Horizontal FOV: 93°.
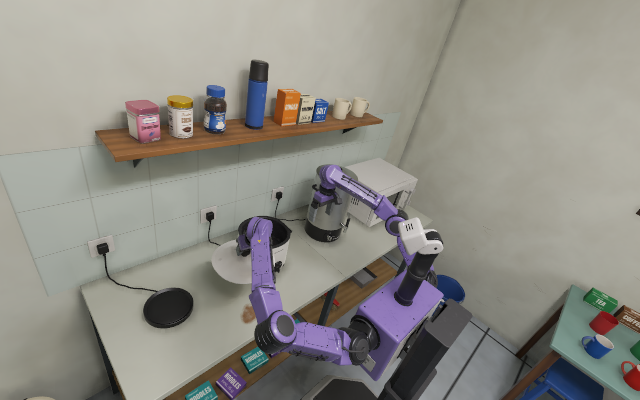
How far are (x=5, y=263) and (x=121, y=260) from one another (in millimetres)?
358

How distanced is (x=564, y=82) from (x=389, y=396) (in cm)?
200.8

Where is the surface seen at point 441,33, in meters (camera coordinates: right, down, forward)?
(0.856, -1.174, 2.163)

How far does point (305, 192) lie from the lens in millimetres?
2004

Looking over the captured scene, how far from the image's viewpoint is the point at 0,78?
0.800m

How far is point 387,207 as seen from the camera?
3.998 ft

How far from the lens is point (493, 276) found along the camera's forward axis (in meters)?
2.435

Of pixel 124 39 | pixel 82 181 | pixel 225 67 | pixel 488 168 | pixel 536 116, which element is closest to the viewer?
pixel 124 39

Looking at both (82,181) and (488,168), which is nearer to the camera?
(82,181)

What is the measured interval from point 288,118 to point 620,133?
73.62 inches

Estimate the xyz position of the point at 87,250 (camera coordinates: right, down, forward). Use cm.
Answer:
(-90.4, 19.6, 119.3)

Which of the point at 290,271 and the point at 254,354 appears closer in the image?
the point at 290,271

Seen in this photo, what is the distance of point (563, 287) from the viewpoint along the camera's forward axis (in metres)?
2.116

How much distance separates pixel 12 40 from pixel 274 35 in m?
0.823

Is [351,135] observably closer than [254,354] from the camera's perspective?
No

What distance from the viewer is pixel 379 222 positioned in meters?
2.090

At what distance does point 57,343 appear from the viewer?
51.65 inches

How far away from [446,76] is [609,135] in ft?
3.465

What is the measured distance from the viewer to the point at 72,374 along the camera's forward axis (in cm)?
145.1

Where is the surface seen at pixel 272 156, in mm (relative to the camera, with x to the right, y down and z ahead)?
(-252, -231, 1628)

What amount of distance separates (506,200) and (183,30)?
2.249 m

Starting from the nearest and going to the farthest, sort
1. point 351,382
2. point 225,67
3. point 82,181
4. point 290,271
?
point 82,181
point 225,67
point 290,271
point 351,382

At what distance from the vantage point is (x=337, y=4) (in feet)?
4.657
